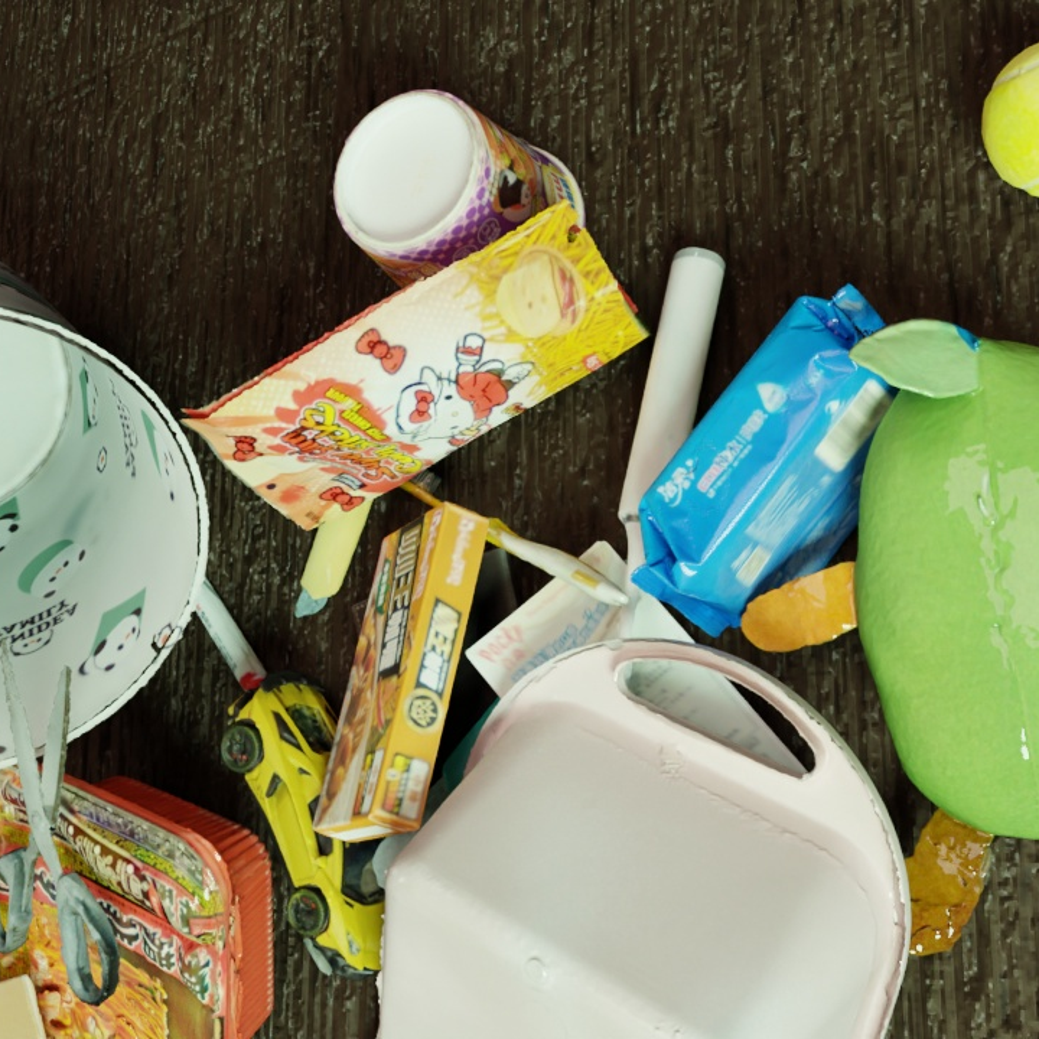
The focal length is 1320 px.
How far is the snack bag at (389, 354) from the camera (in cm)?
64.2
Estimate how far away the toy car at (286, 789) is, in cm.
66.0
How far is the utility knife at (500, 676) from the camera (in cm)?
63.2
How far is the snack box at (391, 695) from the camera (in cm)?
62.5
